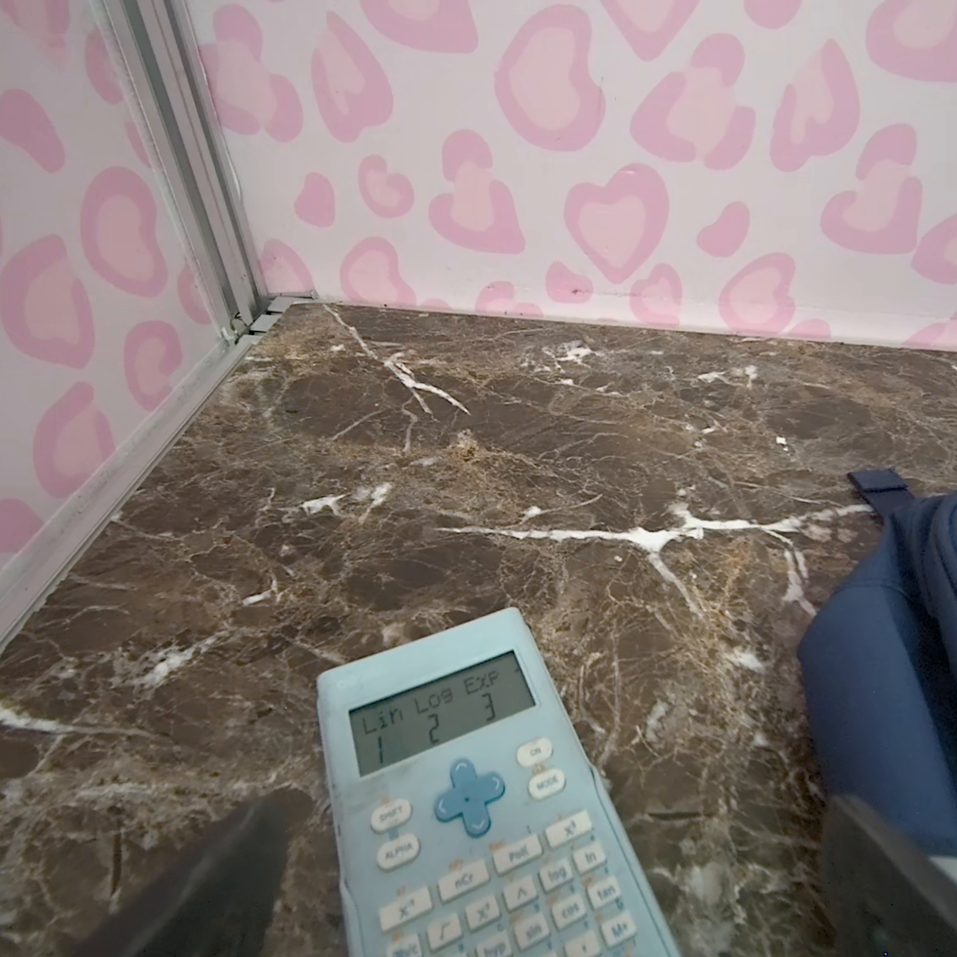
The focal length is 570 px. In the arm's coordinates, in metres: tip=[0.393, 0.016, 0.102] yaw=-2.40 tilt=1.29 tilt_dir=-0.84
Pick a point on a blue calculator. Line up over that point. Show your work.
Blue calculator: pixel (486, 831)
Spot straight below the gripper: (530, 954)
Gap right in the picture ≈ -0.014 m
Gap up in the picture ≈ 0.028 m
Picture right, in the arm's axes = (cos(yaw), sin(yaw)) = (cos(-2.40), sin(-2.40)) = (-0.737, -0.675)
Picture up, in the arm's axes = (-sin(yaw), cos(yaw)) = (0.675, -0.737)
Move = gap right · picture right + gap up · picture up = -0.014 · (-0.737, -0.675) + 0.028 · (0.675, -0.737) = (0.029, -0.011) m
Goal = tip + move = (0.393, 0.016) + (0.029, -0.011) = (0.422, 0.005) m
Distance to move = √(0.029² + (-0.011)²) = 0.031 m
Lined up to begin with (within 0.02 m)? 0.031 ≥ 0.02, so no
